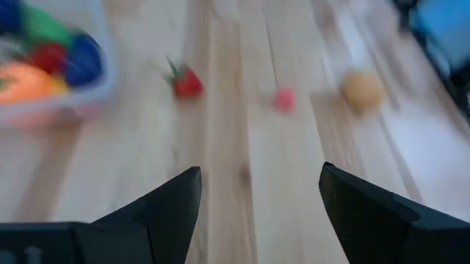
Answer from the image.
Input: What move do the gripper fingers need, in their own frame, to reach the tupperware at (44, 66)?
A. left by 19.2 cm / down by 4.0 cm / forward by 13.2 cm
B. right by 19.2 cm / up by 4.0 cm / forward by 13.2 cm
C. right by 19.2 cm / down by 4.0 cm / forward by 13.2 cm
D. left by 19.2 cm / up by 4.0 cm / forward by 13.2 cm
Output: D
